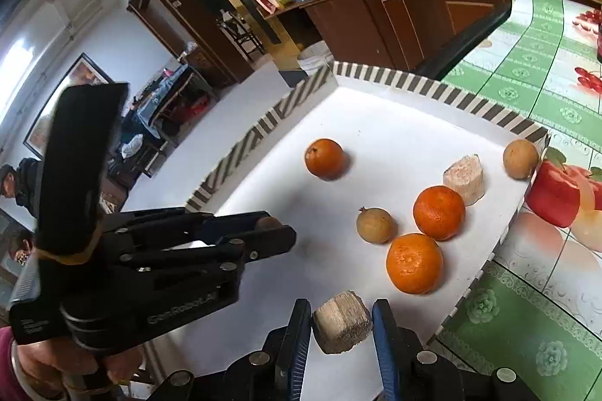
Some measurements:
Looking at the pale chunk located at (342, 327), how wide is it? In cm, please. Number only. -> 2.7
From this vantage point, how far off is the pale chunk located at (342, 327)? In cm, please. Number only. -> 10.7
